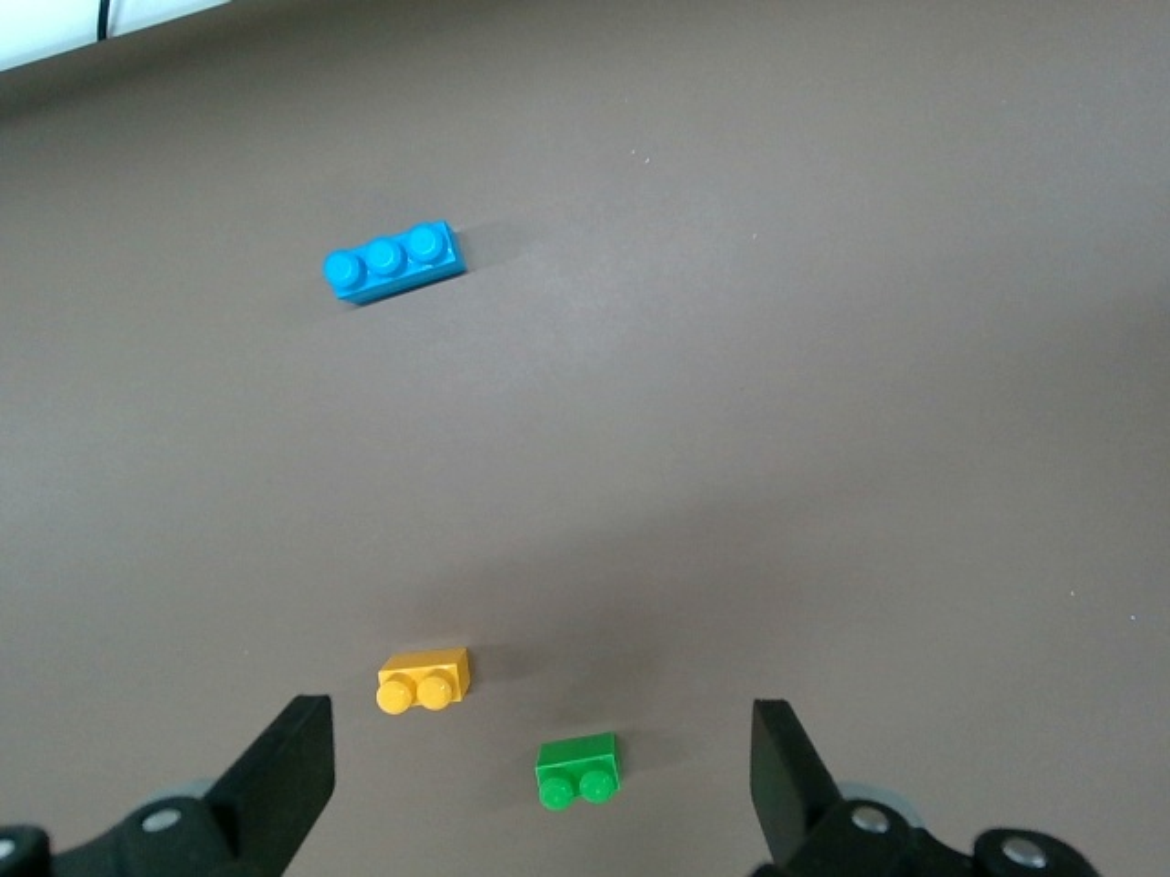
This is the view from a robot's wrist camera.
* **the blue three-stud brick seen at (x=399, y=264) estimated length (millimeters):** 99
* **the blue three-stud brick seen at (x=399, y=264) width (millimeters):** 42
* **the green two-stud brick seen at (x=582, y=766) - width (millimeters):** 65
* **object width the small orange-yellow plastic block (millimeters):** 67
